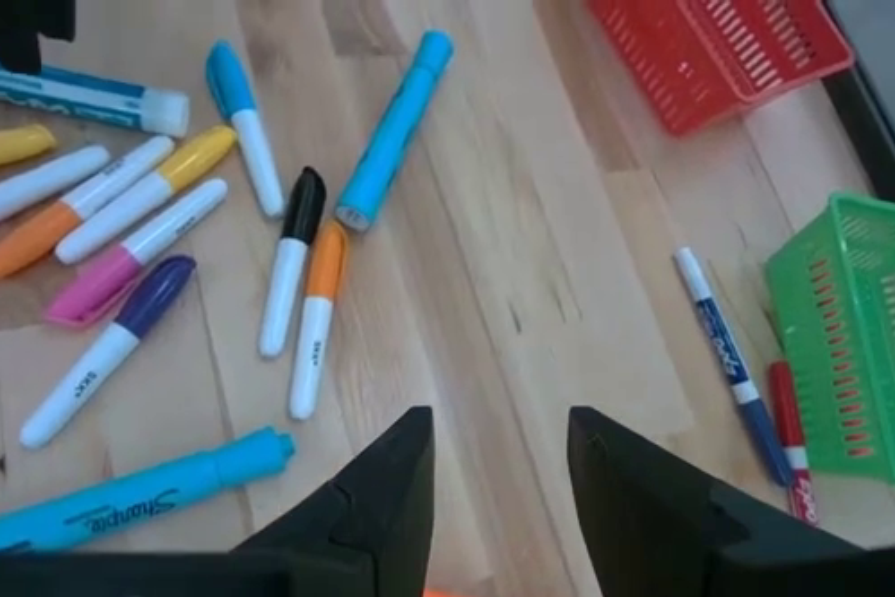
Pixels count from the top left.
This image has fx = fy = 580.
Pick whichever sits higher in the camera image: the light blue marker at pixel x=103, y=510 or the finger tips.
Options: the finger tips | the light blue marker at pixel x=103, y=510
the finger tips
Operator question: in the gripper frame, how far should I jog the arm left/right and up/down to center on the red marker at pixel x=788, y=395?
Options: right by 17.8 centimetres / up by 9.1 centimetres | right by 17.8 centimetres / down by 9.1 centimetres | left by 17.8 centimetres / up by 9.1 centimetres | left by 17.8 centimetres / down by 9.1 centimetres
right by 17.8 centimetres / down by 9.1 centimetres
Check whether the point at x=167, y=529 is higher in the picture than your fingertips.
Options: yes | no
no
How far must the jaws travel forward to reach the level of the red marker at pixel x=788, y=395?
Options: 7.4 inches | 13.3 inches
7.4 inches
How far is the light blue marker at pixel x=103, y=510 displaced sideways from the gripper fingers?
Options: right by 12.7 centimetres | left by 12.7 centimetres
left by 12.7 centimetres
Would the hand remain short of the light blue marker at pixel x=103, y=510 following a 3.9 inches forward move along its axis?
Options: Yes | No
No
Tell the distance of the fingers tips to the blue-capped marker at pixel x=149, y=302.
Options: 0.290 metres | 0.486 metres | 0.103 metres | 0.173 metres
0.173 metres
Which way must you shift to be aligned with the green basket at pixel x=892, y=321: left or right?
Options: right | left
right
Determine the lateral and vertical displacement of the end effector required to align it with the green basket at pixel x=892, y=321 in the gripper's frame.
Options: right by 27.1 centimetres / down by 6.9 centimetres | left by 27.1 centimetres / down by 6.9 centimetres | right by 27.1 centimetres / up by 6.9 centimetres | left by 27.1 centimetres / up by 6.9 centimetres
right by 27.1 centimetres / down by 6.9 centimetres
